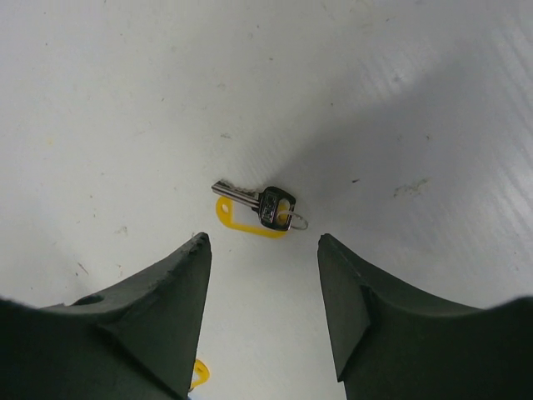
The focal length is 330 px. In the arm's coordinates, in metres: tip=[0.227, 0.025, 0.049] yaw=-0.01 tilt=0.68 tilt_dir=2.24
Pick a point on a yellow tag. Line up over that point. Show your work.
Yellow tag: pixel (225, 204)
Where the gripper would land: (291, 216)
Gap right in the picture ≈ -0.044 m
Gap up in the picture ≈ -0.002 m
Picture right, in the arm's axes = (cos(yaw), sin(yaw)) = (cos(-0.01), sin(-0.01)) = (1.000, -0.010)
Picture up, in the arm's axes = (-sin(yaw), cos(yaw)) = (0.010, 1.000)
Move = gap right × picture right + gap up × picture up = -0.044 × (1.000, -0.010) + (-0.002) × (0.010, 1.000) = (-0.044, -0.002) m
New position = tip + move = (0.227, 0.025) + (-0.044, -0.002) = (0.183, 0.023) m
Distance to move = √((-0.044)² + (-0.002)²) = 0.044 m
Lined up already (within 0.02 m)? 0.044 ≥ 0.02, so no
